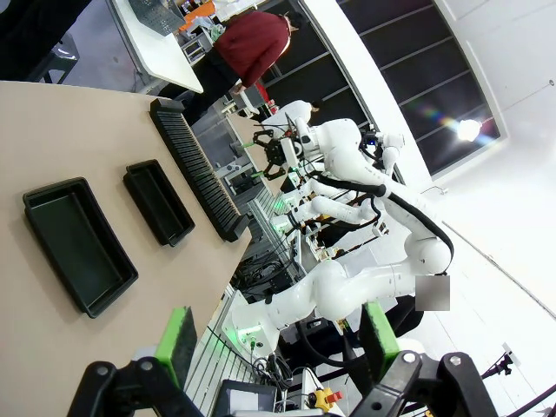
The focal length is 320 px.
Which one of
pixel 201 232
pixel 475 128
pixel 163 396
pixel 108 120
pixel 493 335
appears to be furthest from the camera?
pixel 475 128

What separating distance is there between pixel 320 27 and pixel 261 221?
380.1 cm

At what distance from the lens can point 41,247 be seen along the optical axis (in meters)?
0.339

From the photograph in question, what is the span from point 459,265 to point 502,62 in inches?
116.28

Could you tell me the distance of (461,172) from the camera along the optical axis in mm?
4611

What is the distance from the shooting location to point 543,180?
299.5 cm

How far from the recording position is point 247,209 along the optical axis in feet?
6.747

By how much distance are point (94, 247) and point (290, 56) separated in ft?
15.659

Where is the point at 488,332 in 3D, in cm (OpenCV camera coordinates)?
(192.0, 108.6, 225.9)

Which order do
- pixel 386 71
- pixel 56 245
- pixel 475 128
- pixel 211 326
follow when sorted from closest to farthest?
pixel 56 245 → pixel 211 326 → pixel 475 128 → pixel 386 71

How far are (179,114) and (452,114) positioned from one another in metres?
4.872

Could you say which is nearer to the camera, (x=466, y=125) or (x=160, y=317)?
(x=160, y=317)

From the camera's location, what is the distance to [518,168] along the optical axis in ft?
11.713

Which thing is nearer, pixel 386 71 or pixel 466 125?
pixel 466 125

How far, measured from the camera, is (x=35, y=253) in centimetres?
32.4

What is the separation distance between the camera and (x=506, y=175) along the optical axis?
12.028 ft

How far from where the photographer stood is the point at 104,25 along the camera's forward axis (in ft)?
8.657

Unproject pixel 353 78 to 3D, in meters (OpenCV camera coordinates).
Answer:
(1.152, -2.060, 4.422)

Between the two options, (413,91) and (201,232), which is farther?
(413,91)

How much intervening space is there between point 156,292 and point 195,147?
606 millimetres

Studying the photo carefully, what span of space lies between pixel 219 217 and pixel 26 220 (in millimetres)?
615

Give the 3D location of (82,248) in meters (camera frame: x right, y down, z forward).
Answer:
(-0.297, 0.054, 0.412)

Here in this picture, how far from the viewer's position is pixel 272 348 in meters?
1.004
